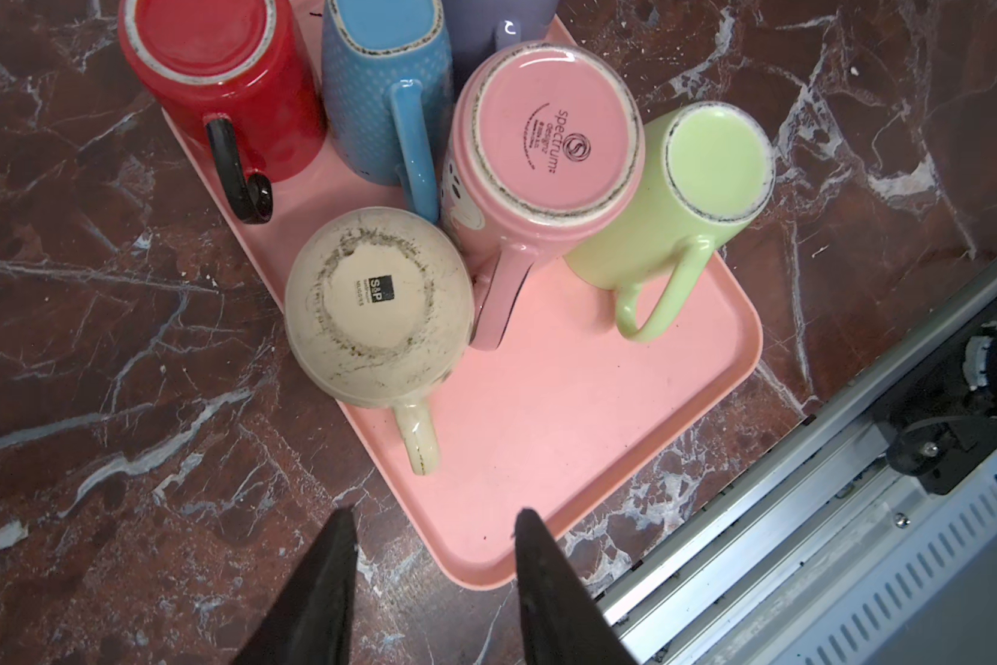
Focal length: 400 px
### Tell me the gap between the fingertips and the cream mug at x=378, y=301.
about 10.6 cm

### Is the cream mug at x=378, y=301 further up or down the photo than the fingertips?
up

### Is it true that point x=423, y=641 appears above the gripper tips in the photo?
no

